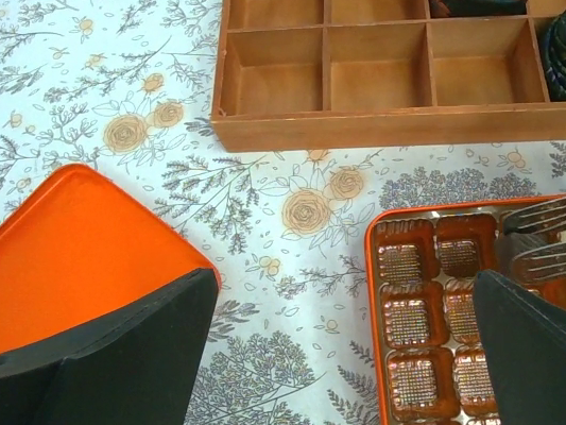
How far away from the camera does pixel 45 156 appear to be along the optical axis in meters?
0.436

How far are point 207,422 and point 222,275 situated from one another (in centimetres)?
10.5

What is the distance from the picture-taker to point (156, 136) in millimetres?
423

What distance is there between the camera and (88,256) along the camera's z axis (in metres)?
0.389

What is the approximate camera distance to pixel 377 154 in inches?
14.91

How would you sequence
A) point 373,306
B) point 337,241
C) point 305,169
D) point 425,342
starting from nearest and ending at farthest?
point 373,306 → point 425,342 → point 337,241 → point 305,169

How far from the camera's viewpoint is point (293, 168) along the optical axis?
38.8cm

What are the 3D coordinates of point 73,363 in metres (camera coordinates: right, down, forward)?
(-0.034, 0.025, 0.080)

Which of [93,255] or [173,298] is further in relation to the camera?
[93,255]

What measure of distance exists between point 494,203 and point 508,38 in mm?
166

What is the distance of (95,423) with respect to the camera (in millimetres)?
85

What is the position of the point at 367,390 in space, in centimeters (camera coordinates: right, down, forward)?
(6.0, 12.6, 31.5)

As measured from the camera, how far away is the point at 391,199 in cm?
36.3

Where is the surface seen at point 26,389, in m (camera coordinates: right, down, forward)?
(-0.035, 0.025, 0.068)

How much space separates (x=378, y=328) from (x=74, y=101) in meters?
0.351

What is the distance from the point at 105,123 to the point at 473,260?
1.114ft

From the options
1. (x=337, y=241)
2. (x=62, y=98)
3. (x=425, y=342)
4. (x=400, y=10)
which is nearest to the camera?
(x=425, y=342)

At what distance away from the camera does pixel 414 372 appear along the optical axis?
1.018 feet

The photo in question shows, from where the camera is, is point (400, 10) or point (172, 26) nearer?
point (400, 10)

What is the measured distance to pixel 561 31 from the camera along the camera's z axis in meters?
0.310

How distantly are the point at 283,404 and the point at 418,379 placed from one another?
9.8 centimetres

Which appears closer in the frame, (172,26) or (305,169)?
(305,169)

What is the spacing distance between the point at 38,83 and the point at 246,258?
0.274 meters
